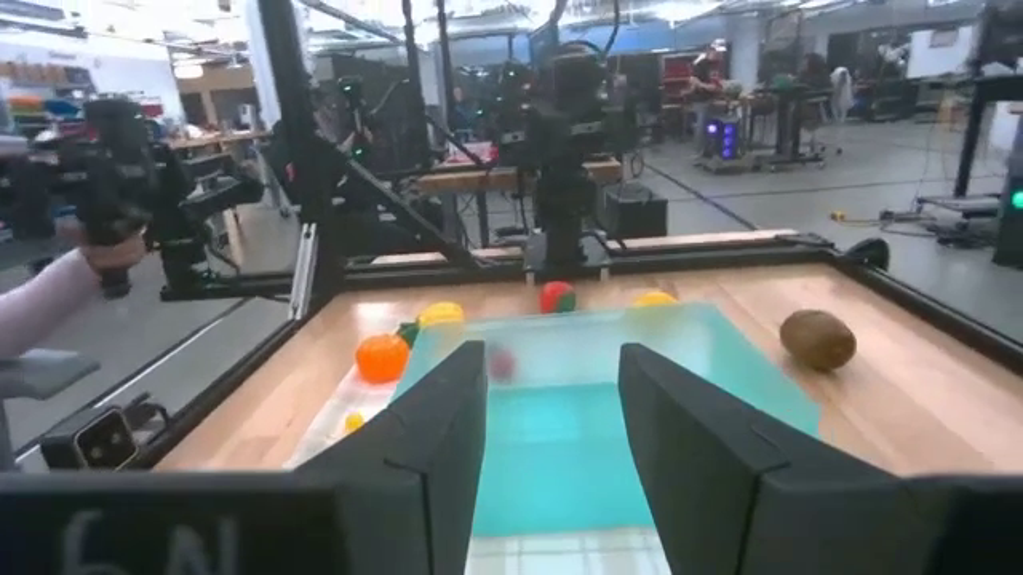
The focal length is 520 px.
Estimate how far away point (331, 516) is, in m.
0.035
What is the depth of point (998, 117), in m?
3.564
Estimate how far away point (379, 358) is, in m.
0.494
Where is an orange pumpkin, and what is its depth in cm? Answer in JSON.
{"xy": [381, 353], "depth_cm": 49.5}
